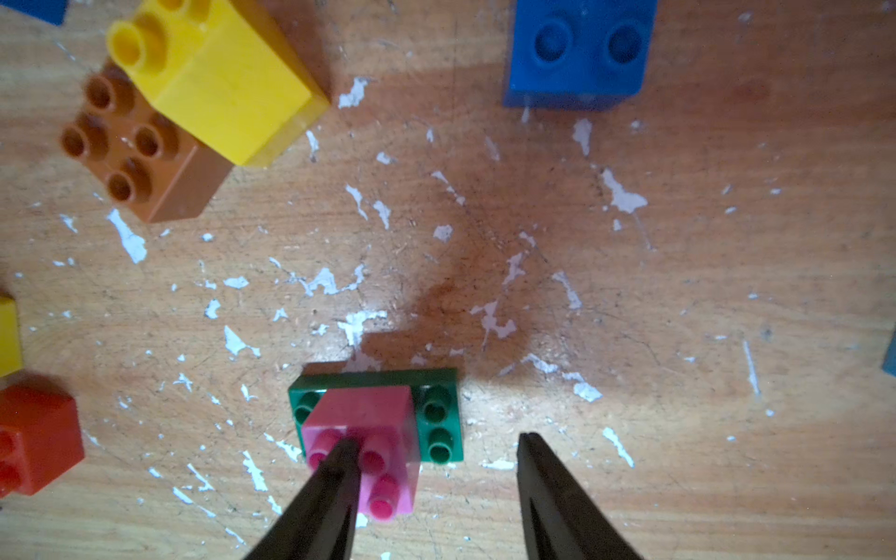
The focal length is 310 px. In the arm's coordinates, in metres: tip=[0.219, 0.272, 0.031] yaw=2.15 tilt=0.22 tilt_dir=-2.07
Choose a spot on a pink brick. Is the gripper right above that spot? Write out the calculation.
Pink brick: pixel (362, 412)
Where the gripper would land: (443, 424)
Error right in the picture ≈ -0.024 m
Error up in the picture ≈ 0.009 m
Picture right, in the arm's axes = (cos(yaw), sin(yaw)) = (cos(2.15), sin(2.15)) = (-0.547, 0.837)
Picture up, in the arm's axes = (-sin(yaw), cos(yaw)) = (-0.837, -0.547)
Move = error right * picture right + error up * picture up = -0.024 * (-0.547, 0.837) + 0.009 * (-0.837, -0.547) = (0.006, -0.025) m
Goal = tip + move = (0.219, 0.272) + (0.006, -0.025) = (0.225, 0.247) m
Distance to move = sqrt(0.006^2 + (-0.025)^2) = 0.026 m
Lined up (within 0.02 m)? 0.026 >= 0.02, so no
